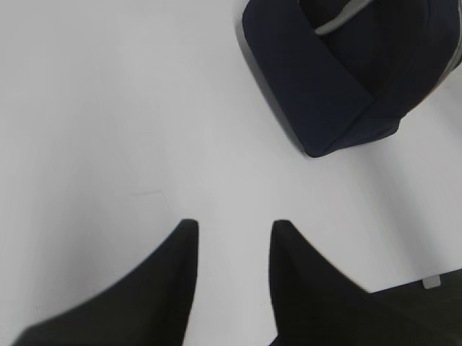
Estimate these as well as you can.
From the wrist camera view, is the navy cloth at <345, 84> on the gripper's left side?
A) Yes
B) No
B
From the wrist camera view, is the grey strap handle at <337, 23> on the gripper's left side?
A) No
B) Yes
A
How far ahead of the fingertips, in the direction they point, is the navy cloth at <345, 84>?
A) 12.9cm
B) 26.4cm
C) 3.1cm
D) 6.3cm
B
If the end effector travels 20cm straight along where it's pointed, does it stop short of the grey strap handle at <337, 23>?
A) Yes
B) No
A
